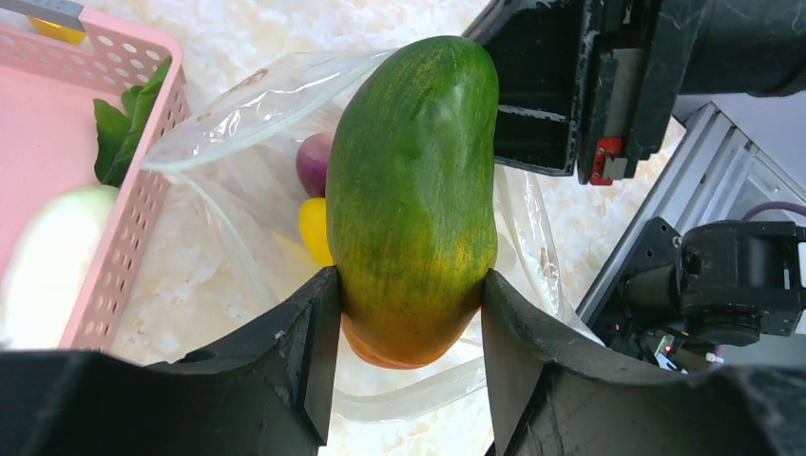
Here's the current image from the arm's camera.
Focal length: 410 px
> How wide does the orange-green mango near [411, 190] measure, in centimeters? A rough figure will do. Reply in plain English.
5 cm
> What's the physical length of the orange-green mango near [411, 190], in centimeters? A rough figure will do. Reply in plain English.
11 cm end to end.
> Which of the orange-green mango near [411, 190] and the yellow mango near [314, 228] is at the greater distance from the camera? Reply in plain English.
I think the yellow mango.
